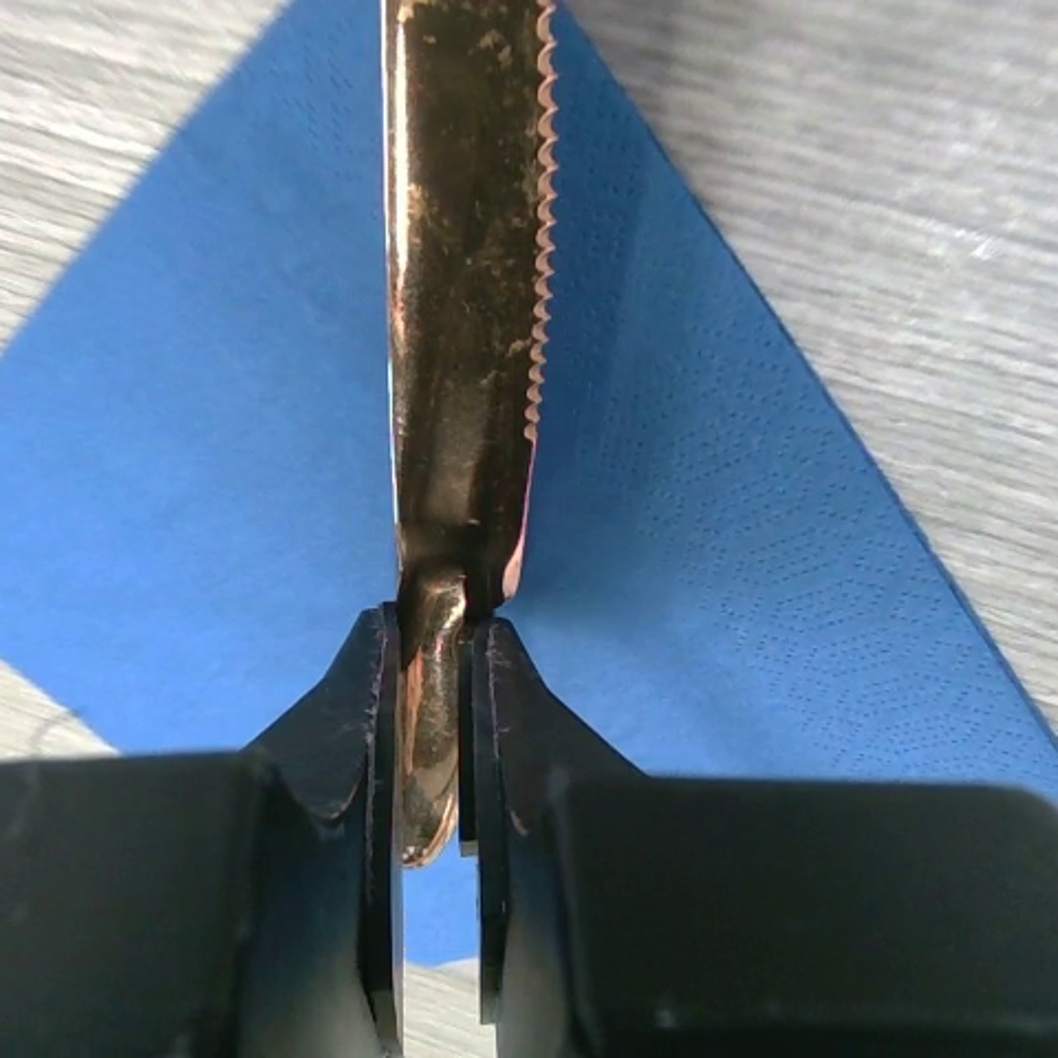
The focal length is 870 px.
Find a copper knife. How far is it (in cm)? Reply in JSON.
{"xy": [463, 289], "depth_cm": 10.0}
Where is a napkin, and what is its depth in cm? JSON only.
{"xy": [175, 508], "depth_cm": 16.7}
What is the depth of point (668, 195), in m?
0.107
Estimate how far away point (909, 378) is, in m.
0.114
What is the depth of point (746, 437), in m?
0.126
